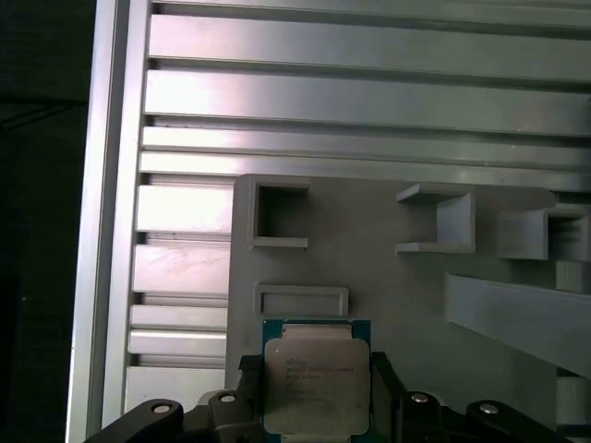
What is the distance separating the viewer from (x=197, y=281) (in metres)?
0.243

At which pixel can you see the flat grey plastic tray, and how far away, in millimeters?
(388, 294), 239 millimeters

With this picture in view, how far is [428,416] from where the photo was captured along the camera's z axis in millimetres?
101

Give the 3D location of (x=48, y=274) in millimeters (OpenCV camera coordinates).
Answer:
(-722, 145, 1068)

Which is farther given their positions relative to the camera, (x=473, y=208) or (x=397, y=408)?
(x=473, y=208)

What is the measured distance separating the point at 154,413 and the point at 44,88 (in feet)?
4.302

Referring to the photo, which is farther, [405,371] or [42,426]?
[42,426]

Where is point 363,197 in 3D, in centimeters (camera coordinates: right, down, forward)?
(4.6, -1.8, 24.3)

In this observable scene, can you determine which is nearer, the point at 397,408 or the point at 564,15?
the point at 397,408

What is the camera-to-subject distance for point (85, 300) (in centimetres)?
23.8

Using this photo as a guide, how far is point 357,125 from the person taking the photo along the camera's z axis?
25.3 cm

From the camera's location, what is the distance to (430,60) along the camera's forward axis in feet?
0.842

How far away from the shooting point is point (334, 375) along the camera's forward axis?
0.481ft

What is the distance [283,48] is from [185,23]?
0.070m

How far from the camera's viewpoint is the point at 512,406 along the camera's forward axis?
238mm

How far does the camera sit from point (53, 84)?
3.603 ft

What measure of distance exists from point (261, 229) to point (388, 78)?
142mm

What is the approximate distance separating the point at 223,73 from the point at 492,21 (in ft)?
0.644
